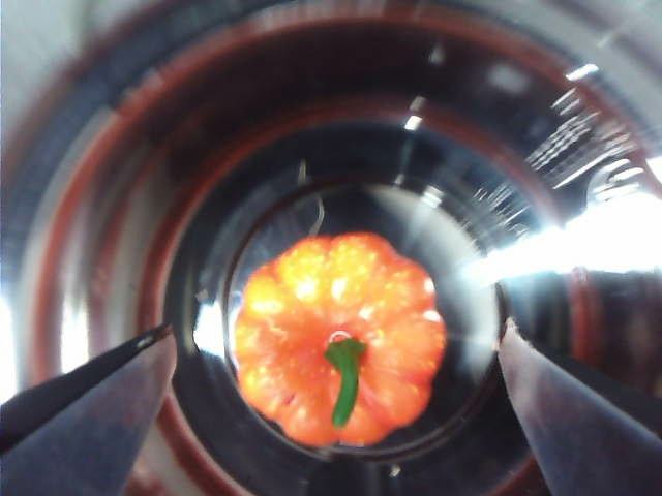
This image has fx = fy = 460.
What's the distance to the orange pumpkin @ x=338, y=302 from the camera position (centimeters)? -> 15.6 cm
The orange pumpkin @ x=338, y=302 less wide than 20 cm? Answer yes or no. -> Yes
